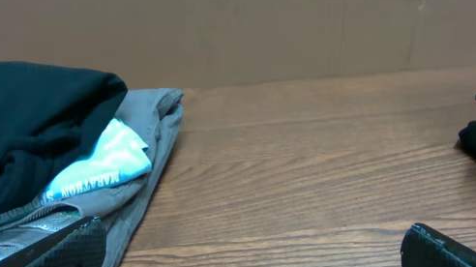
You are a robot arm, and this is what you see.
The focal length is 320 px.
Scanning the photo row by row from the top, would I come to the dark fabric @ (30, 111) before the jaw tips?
Yes

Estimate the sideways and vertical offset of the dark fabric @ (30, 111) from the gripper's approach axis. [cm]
Left: 21 cm and down: 4 cm

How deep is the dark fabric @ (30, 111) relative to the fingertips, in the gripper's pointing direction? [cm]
19 cm

